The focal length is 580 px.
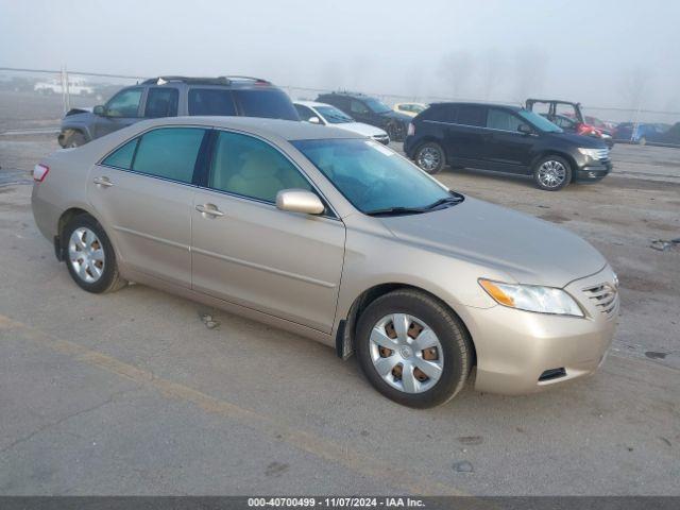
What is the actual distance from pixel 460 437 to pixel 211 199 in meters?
2.27

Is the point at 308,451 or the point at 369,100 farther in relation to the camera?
the point at 369,100

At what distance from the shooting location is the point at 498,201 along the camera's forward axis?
1065 centimetres

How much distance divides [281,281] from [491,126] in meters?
10.0

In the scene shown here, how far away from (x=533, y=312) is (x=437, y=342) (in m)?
0.55

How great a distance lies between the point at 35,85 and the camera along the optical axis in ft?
84.6

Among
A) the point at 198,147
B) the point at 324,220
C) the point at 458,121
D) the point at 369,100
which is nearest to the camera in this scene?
the point at 324,220

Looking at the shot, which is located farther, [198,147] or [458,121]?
[458,121]

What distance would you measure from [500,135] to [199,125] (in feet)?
30.9

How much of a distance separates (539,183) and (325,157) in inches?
364

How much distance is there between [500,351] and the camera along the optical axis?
312cm

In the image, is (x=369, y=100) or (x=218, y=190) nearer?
(x=218, y=190)

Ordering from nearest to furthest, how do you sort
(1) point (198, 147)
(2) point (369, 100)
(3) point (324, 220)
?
(3) point (324, 220), (1) point (198, 147), (2) point (369, 100)

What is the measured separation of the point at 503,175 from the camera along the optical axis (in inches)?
564

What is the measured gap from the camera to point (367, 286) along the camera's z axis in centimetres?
344

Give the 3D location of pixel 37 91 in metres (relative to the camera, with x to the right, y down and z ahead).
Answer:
(-14.74, -7.95, 28.23)

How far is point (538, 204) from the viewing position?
10.5 metres

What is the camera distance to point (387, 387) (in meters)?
3.48

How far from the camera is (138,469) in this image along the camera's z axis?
278 centimetres

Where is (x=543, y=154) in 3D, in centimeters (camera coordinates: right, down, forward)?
(424, -209, 1207)

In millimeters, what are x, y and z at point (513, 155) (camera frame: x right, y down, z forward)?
(3706, -2119, 12352)

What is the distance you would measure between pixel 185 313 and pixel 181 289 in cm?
40

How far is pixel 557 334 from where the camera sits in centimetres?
309
